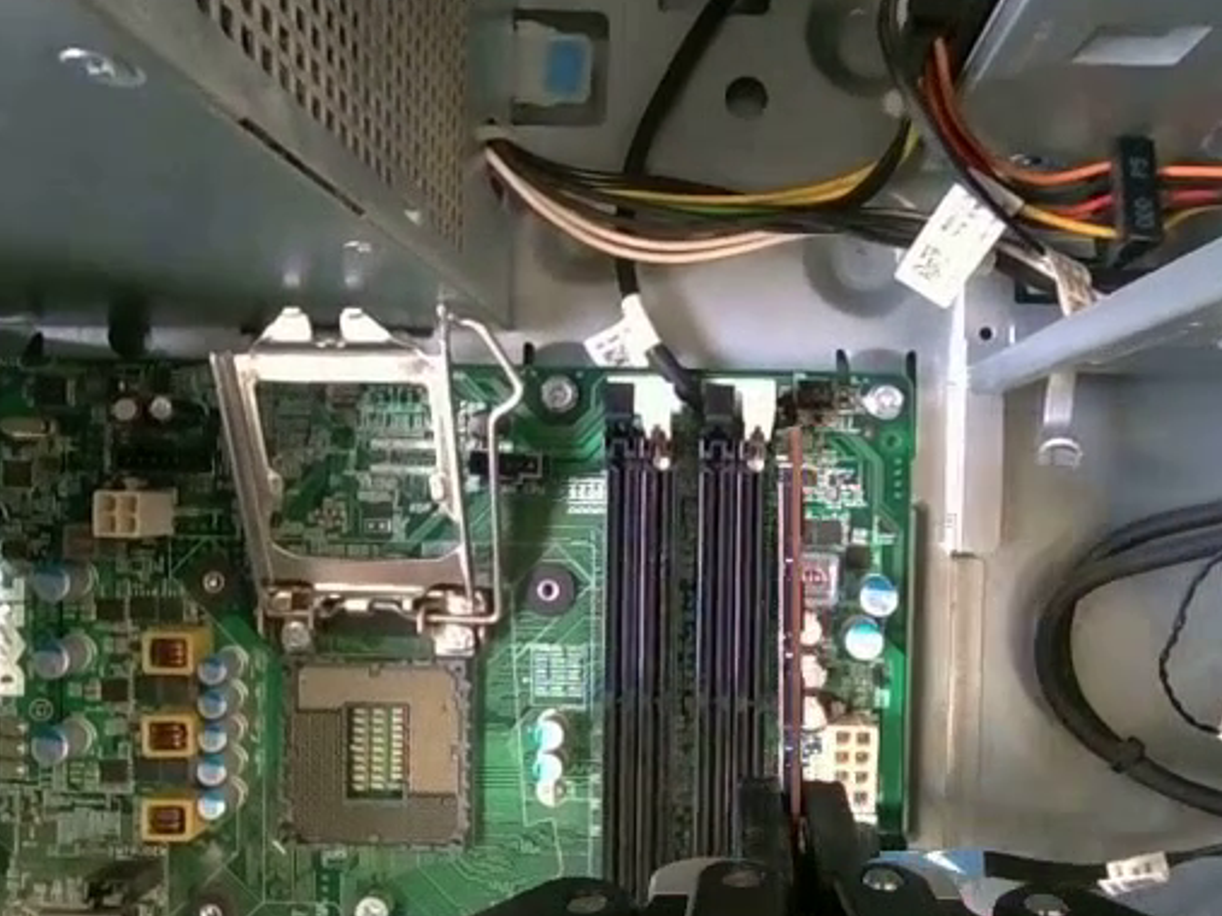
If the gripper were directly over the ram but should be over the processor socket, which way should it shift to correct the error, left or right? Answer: left
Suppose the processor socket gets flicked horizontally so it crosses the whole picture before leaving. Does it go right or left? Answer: right
